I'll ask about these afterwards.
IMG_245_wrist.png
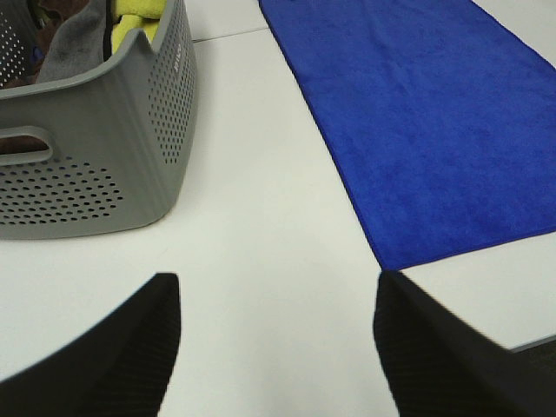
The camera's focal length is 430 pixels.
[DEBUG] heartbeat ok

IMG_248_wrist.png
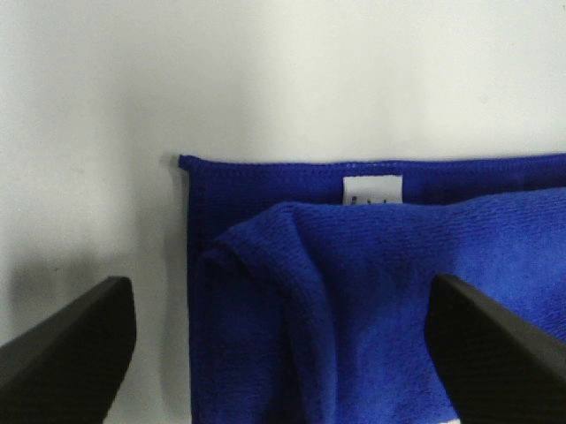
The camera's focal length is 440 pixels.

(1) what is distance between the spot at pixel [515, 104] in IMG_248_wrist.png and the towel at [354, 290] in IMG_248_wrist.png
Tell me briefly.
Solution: I'd say 0.127 meters.
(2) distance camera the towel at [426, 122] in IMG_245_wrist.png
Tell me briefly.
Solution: Somewhere near 0.534 meters.
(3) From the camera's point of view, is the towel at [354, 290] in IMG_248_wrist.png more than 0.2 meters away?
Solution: Nope
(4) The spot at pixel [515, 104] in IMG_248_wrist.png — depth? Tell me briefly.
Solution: It's roughly 0.196 meters from the lens.
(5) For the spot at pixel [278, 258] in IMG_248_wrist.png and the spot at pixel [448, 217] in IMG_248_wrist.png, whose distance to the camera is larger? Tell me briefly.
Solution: The spot at pixel [448, 217] in IMG_248_wrist.png.
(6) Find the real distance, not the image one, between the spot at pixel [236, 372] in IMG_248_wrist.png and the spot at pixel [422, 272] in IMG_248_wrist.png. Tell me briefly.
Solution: Around 0.065 meters.
